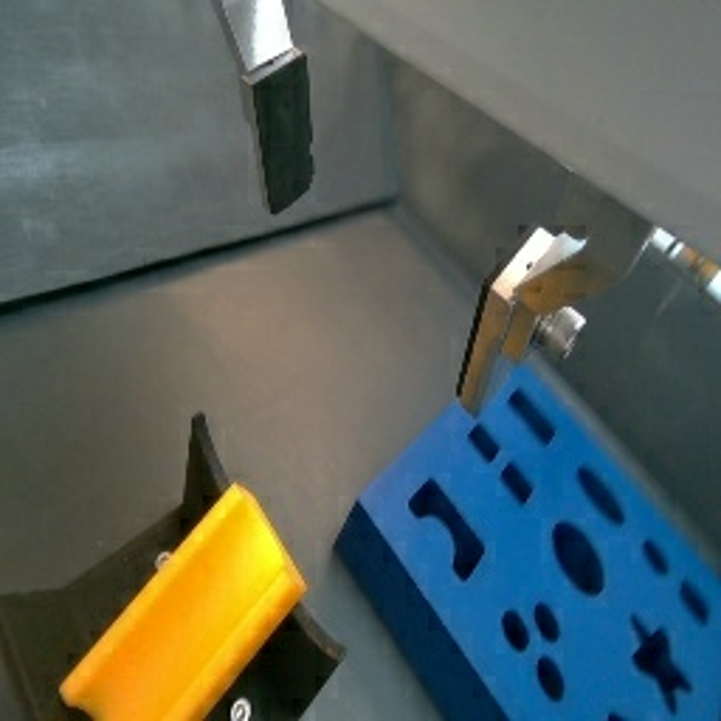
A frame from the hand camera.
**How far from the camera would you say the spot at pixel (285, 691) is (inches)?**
approximately 9.5 in

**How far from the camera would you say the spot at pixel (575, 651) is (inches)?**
approximately 10.7 in

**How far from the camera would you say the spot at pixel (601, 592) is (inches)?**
approximately 12.0 in

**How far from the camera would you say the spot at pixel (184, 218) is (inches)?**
approximately 15.7 in

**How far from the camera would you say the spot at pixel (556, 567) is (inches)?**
approximately 11.9 in

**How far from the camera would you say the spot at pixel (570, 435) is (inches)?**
approximately 15.3 in

